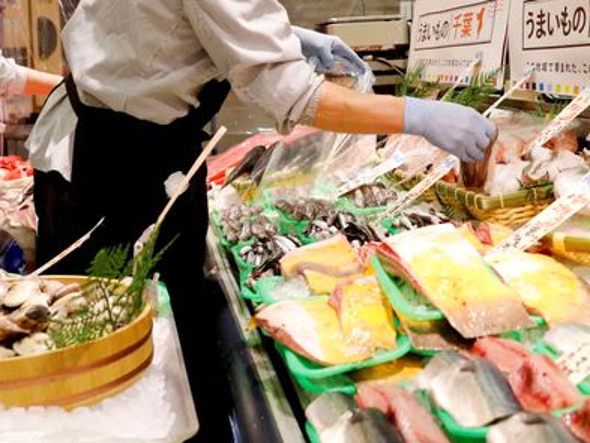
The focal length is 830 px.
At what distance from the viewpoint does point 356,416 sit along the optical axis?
1.28 meters

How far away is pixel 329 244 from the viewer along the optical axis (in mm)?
2191

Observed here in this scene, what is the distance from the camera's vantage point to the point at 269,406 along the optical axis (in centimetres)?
156

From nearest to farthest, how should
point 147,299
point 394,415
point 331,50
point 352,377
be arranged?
point 394,415, point 352,377, point 147,299, point 331,50

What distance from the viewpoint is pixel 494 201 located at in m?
2.33

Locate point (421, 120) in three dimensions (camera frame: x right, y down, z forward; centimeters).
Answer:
(35, -28, 231)

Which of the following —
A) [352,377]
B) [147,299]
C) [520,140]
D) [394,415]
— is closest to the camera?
[394,415]

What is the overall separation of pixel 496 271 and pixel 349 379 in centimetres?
43

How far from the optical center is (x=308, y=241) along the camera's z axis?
2457 mm

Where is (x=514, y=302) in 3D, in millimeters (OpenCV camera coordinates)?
(417, 153, 1606)

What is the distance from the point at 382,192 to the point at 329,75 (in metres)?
0.61

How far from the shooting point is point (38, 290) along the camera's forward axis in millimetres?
1813

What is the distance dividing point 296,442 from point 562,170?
125cm

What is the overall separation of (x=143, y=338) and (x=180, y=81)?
1.00 m

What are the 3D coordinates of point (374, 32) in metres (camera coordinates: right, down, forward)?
(0.49, -1.16, 5.06)

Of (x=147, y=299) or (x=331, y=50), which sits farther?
(x=331, y=50)

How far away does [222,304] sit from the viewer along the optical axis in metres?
2.30

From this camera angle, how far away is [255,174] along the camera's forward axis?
131 inches

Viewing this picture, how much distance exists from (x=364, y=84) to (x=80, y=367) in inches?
79.9

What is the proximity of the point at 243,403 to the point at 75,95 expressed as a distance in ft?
4.31

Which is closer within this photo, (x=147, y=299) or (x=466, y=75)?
(x=147, y=299)

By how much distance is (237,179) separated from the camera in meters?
3.36

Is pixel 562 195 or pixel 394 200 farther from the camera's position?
pixel 394 200
